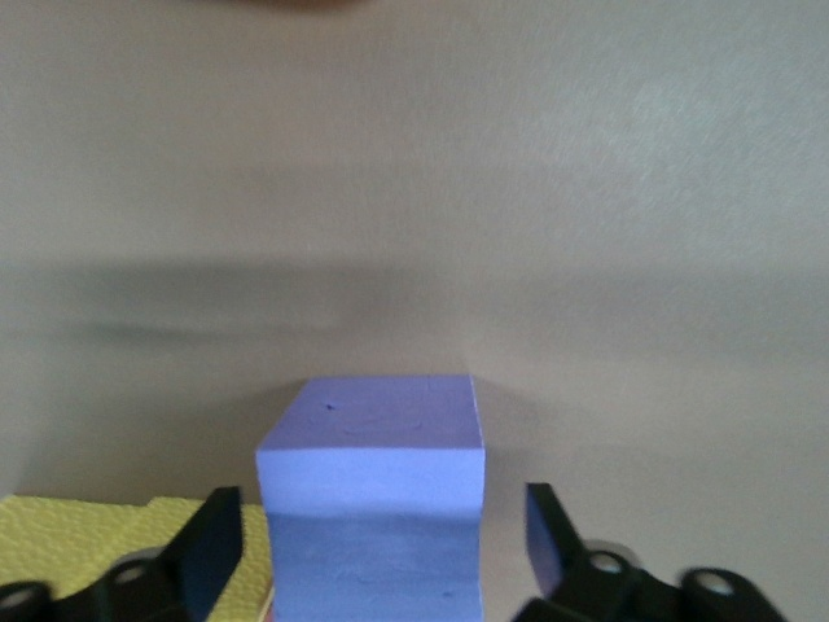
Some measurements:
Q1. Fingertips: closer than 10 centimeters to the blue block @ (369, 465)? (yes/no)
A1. Yes

